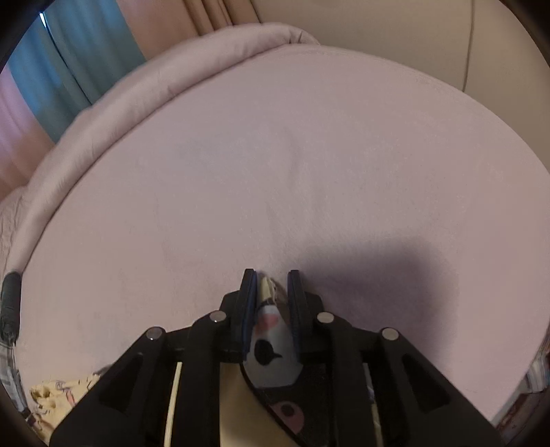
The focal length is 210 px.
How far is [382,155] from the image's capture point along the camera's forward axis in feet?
0.488

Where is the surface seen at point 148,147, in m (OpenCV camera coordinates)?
(-0.200, -0.126, 0.268)

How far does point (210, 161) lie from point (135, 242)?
110 millimetres

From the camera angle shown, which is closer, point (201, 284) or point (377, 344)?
point (377, 344)

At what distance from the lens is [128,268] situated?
0.520ft

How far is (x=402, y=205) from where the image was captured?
12.5cm

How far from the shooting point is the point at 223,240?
0.146 metres

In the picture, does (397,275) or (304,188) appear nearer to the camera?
(397,275)

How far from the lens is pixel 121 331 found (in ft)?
0.416

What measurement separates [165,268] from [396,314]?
16.3 cm

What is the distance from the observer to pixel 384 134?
0.160 meters

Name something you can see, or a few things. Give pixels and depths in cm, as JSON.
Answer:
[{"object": "pants", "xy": [272, 330], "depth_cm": 8.9}, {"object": "rolled pink duvet", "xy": [172, 79], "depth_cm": 33.9}]

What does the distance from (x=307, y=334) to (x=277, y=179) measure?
0.391 feet

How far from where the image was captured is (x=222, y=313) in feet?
0.265

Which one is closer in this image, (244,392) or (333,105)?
(244,392)

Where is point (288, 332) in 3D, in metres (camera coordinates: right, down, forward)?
(0.005, 0.048, 0.088)

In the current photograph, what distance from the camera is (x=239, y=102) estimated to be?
0.823 feet

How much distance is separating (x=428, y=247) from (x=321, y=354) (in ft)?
0.313
